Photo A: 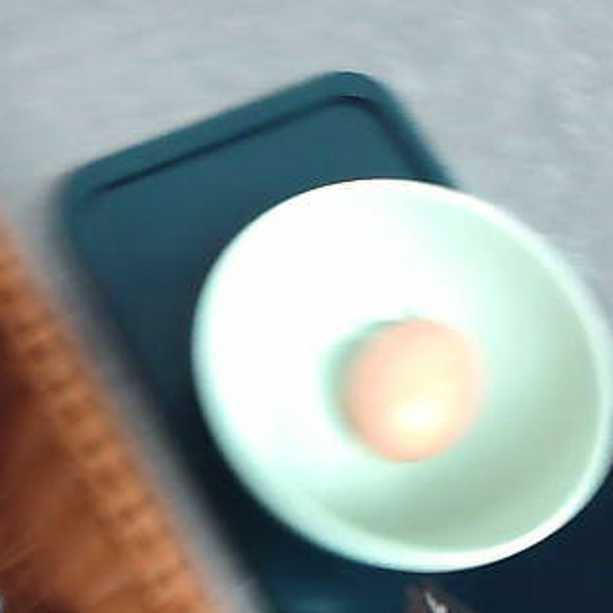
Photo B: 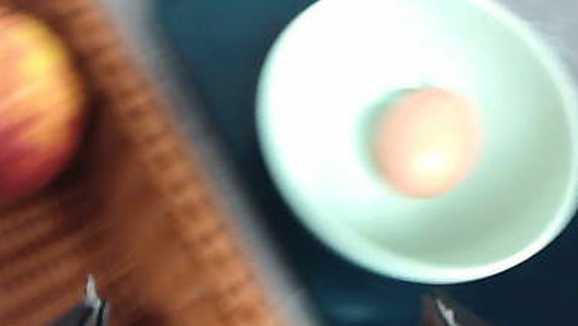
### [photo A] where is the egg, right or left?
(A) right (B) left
(A)

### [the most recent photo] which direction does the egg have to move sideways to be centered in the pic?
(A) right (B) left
(B)

